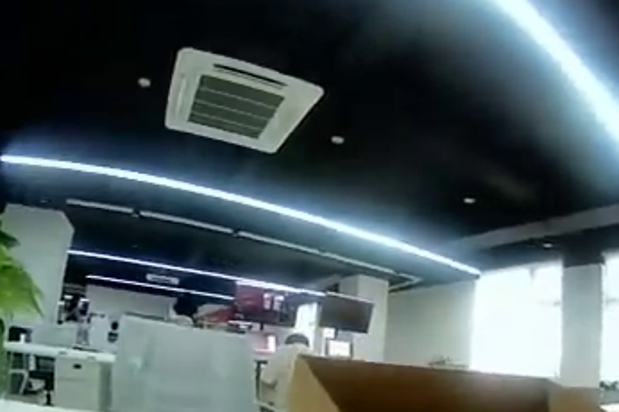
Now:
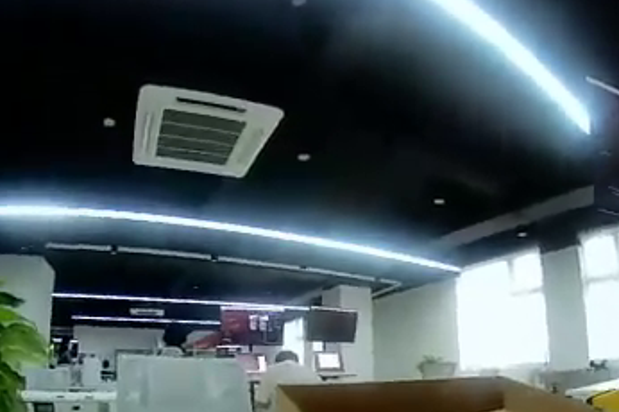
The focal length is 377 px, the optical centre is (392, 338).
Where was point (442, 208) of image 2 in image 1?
[471, 208]
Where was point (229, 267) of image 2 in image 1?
[250, 244]
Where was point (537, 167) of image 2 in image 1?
[571, 179]
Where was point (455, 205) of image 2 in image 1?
[484, 206]
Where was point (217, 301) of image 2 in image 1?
[233, 276]
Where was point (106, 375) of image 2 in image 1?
[113, 337]
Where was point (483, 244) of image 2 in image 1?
[507, 250]
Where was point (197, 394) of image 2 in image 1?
[202, 367]
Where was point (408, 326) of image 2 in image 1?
[422, 324]
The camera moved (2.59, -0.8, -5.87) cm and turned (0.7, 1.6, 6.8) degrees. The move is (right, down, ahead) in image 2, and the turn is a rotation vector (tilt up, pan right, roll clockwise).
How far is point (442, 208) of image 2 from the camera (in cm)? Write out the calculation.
In image 1: (471, 208)
Lens distortion: too large to triangulate
Depth by eye ≈ 408.7 cm
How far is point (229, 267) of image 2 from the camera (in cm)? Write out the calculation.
In image 1: (250, 244)
Lens distortion: too large to triangulate
Depth by eye ≈ 518.0 cm
